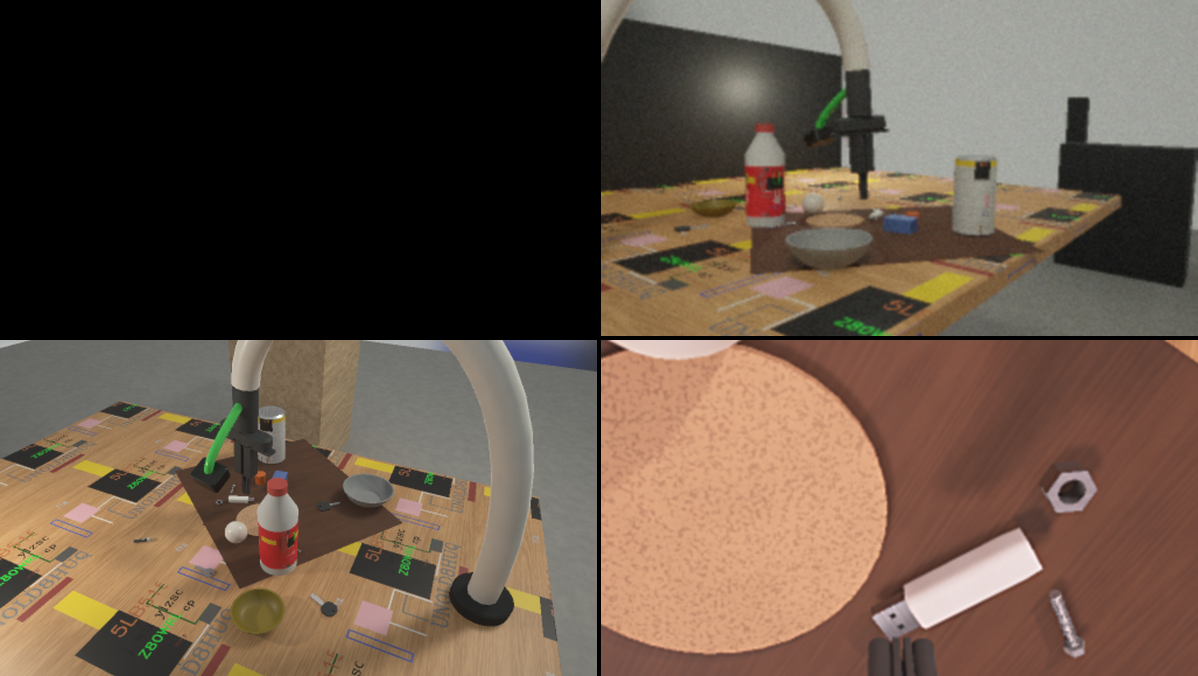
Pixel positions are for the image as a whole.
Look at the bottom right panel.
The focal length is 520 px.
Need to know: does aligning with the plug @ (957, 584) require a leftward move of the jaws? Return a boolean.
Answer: False
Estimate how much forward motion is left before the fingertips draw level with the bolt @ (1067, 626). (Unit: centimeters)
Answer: About 3.7 cm along the axis.
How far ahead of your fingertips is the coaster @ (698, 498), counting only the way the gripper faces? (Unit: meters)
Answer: 0.028 m.
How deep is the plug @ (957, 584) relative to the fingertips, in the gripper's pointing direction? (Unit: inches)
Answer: That'd be 1.1 in.
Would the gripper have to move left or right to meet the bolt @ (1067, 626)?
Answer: Should be right.
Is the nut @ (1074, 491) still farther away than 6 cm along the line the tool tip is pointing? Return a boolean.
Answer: False
